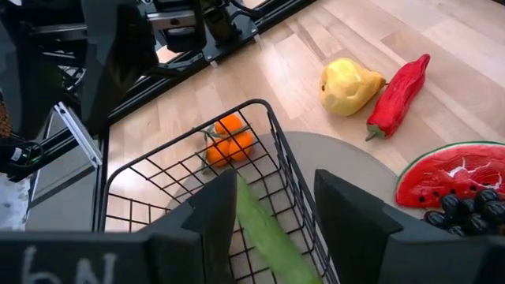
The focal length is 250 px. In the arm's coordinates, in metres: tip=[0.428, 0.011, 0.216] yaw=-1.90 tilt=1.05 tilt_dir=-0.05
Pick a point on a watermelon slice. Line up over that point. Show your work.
Watermelon slice: at (460, 170)
Spot straight below the gripper: (344, 268)
Error right in the picture ≈ 0.136 m
Error up in the picture ≈ 0.079 m
Picture right, in the arm's axes = (cos(yaw), sin(yaw)) = (cos(-1.90), sin(-1.90)) = (-0.323, -0.946)
Picture up, in the arm's axes = (-sin(yaw), cos(yaw)) = (0.946, -0.323)
Move = error right × picture right + error up × picture up = 0.136 × (-0.323, -0.946) + 0.079 × (0.946, -0.323) = (0.031, -0.154) m
Target = tip + move = (0.428, 0.011) + (0.031, -0.154) = (0.459, -0.143) m
Distance to move = √(0.031² + (-0.154)²) = 0.157 m
Lined up before the move (within 0.02 m)? 0.157 ≥ 0.02, so no
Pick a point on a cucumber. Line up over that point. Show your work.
Cucumber: at (276, 248)
Spot straight below the gripper: (344, 268)
Error right in the picture ≈ -0.072 m
Error up in the picture ≈ 0.025 m
Picture right, in the arm's axes = (cos(yaw), sin(yaw)) = (cos(-1.90), sin(-1.90)) = (-0.323, -0.946)
Picture up, in the arm's axes = (-sin(yaw), cos(yaw)) = (0.946, -0.323)
Move = error right × picture right + error up × picture up = -0.072 × (-0.323, -0.946) + 0.025 × (0.946, -0.323) = (0.047, 0.060) m
Target = tip + move = (0.428, 0.011) + (0.047, 0.060) = (0.475, 0.071) m
Distance to move = √(0.047² + 0.060²) = 0.076 m
Lined up before the move (within 0.02 m)? 0.076 ≥ 0.02, so no
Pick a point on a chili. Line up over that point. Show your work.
Chili: at (405, 84)
Spot straight below the gripper: (344, 268)
Error right in the picture ≈ 0.127 m
Error up in the picture ≈ 0.208 m
Picture right, in the arm's axes = (cos(yaw), sin(yaw)) = (cos(-1.90), sin(-1.90)) = (-0.323, -0.946)
Picture up, in the arm's axes = (-sin(yaw), cos(yaw)) = (0.946, -0.323)
Move = error right × picture right + error up × picture up = 0.127 × (-0.323, -0.946) + 0.208 × (0.946, -0.323) = (0.156, -0.187) m
Target = tip + move = (0.428, 0.011) + (0.156, -0.187) = (0.584, -0.176) m
Distance to move = √(0.156² + (-0.187)²) = 0.244 m
Lined up before the move (within 0.02 m)? 0.244 ≥ 0.02, so no
